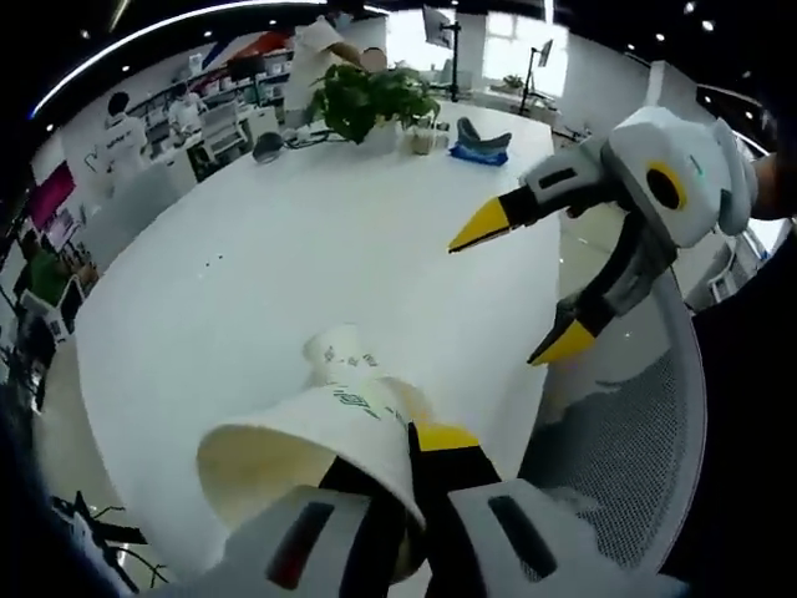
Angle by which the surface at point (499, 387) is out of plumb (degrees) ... 90
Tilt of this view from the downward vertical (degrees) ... 38
